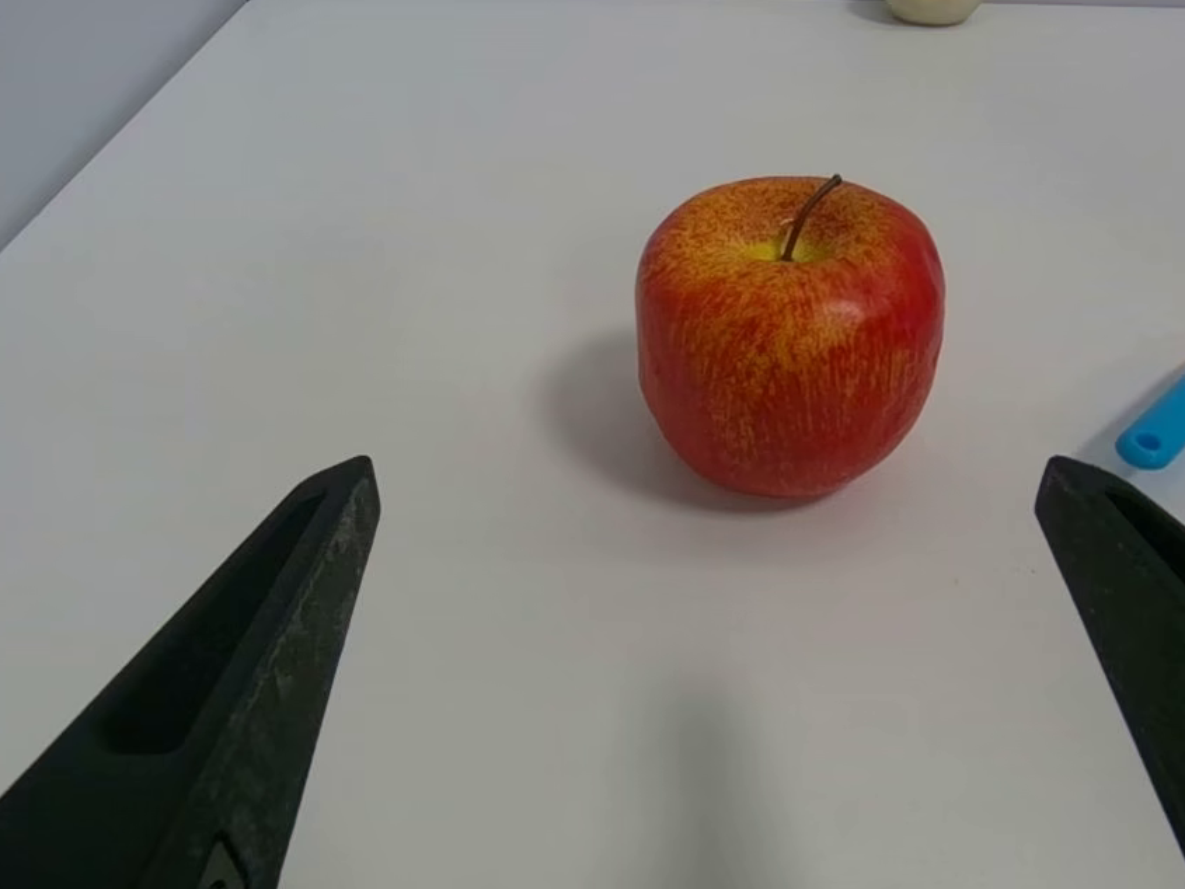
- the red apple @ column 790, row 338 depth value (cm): 19.7
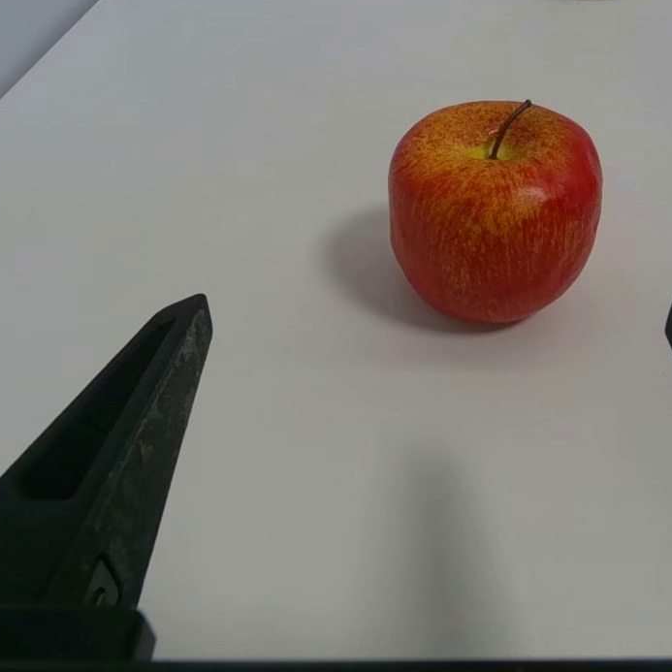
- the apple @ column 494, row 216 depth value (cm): 19.7
